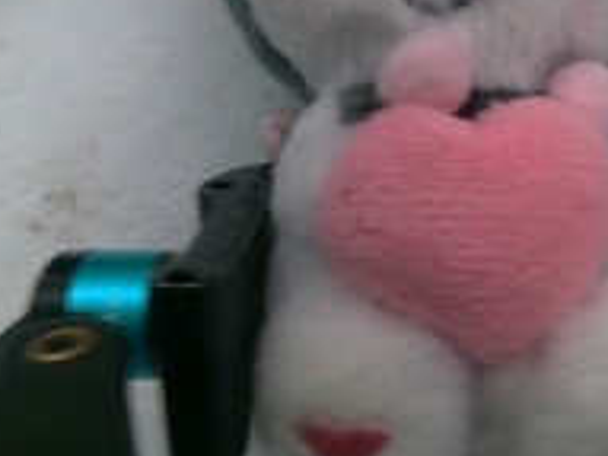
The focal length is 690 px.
From the viewpoint of this photo, the spot at (103, 71) is 12.4 centimeters away.
When the spot at (135, 11) and the pink heart at (469, 221) are compared by camera distance, the farther is the spot at (135, 11).
The spot at (93, 122) sits 12.4 centimeters from the camera.
The spot at (157, 326) has a depth from the camera of 6.7 centimeters.
